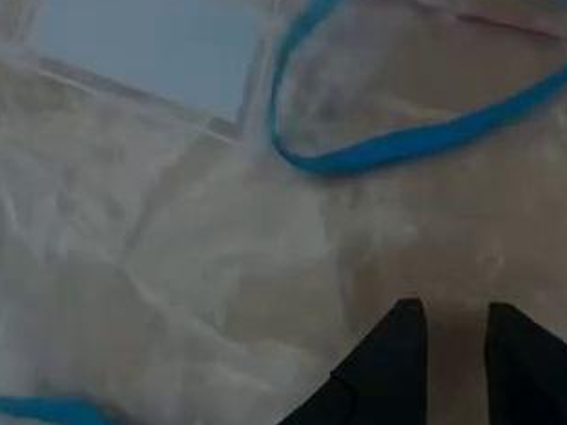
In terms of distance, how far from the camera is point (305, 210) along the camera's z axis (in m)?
0.120

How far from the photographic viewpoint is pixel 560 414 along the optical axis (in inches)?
2.35

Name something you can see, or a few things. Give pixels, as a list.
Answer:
- clear bag (407, 265)

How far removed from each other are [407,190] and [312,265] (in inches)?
0.94

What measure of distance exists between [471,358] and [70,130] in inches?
3.71

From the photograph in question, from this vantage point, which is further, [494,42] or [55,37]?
[55,37]

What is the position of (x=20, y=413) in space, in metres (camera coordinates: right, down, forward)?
(-0.050, 0.039, 0.123)

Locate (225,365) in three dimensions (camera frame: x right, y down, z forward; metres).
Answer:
(-0.011, 0.029, 0.116)

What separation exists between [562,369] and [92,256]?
3.63 inches

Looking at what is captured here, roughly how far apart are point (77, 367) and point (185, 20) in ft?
0.242

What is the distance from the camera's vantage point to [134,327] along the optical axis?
12.1cm

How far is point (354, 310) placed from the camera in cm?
11.4

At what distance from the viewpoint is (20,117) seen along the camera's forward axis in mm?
136

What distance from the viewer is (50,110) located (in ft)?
0.443

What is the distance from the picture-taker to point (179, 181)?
126 mm

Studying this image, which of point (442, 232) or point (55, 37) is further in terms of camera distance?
point (55, 37)

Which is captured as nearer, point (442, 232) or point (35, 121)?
point (442, 232)

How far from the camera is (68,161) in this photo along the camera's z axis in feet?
0.433
